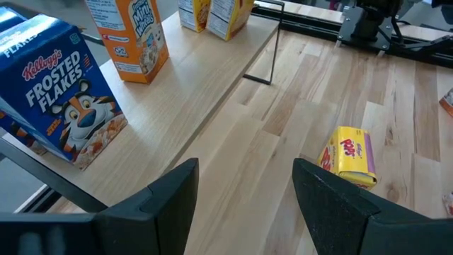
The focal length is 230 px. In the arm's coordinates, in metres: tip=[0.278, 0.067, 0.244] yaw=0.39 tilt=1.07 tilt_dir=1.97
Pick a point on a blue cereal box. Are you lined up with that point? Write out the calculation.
Blue cereal box: at (57, 98)
Going straight down, the gripper lands: below the image
Offset right in the image ≈ -0.150 m
Offset up in the image ≈ 0.083 m
Image right, in the arm's axes = (cos(yaw), sin(yaw)) = (cos(0.39), sin(0.39)) = (0.925, 0.380)
Image up, in the arm's axes = (-sin(yaw), cos(yaw)) = (-0.380, 0.925)
Move = offset right * image right + offset up * image up = -0.150 * (0.925, 0.380) + 0.083 * (-0.380, 0.925) = (-0.170, 0.020) m
Target = tip + move = (0.278, 0.067) + (-0.170, 0.020) = (0.108, 0.087) m
Length of the move = sqrt((-0.170)^2 + 0.020^2) = 0.171 m
Lined up (within 0.02 m)? 0.171 >= 0.02, so no
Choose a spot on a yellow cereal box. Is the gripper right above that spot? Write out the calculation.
Yellow cereal box: at (345, 159)
Going straight down, the gripper lands: below the image
Offset right in the image ≈ 0.120 m
Offset up in the image ≈ 0.088 m
Image right, in the arm's axes = (cos(yaw), sin(yaw)) = (cos(0.39), sin(0.39)) = (0.925, 0.380)
Image up, in the arm's axes = (-sin(yaw), cos(yaw)) = (-0.380, 0.925)
Move = offset right * image right + offset up * image up = 0.120 * (0.925, 0.380) + 0.088 * (-0.380, 0.925) = (0.078, 0.127) m
Target = tip + move = (0.278, 0.067) + (0.078, 0.127) = (0.356, 0.194) m
Length of the move = sqrt(0.078^2 + 0.127^2) = 0.149 m
Lined up (within 0.02 m)? 0.149 >= 0.02, so no
